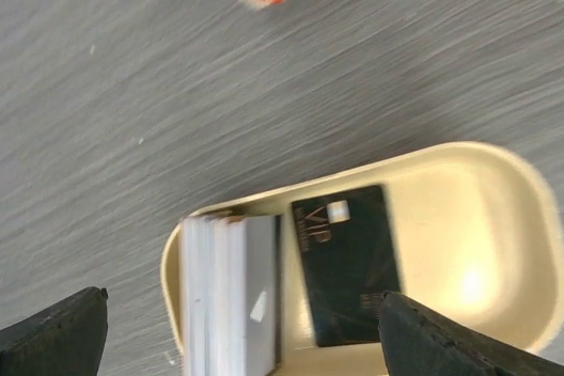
Q1. Hit the tan oval tray @ (x=481, y=252) from its right side, as seen in the image: would it move toward the picture's middle?
[a] yes
[b] no
A1. a

Q2. If the tan oval tray @ (x=481, y=252) were pushed to the right in the image, would it end up nearer the photo's centre?
[a] no
[b] yes
A2. a

